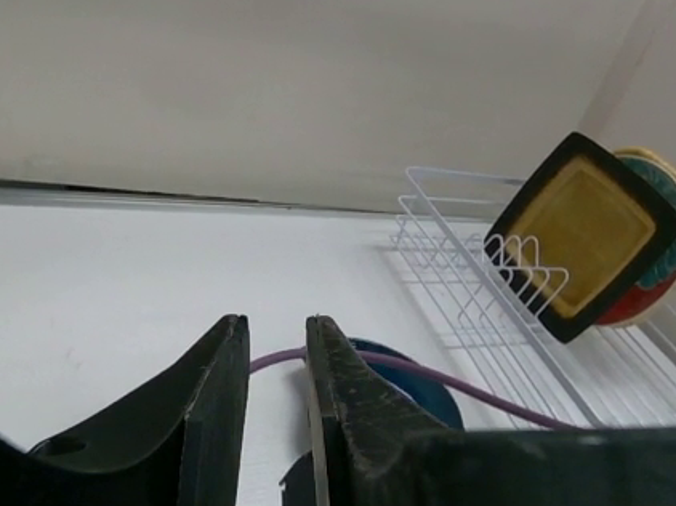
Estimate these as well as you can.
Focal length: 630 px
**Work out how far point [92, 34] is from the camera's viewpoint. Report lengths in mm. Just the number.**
630

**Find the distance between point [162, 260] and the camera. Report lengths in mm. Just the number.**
671

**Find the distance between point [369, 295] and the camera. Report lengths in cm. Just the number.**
75

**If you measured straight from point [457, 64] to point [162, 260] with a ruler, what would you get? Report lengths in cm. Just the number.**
47

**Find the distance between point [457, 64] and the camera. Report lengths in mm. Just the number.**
844

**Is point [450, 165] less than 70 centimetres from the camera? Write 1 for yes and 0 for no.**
0

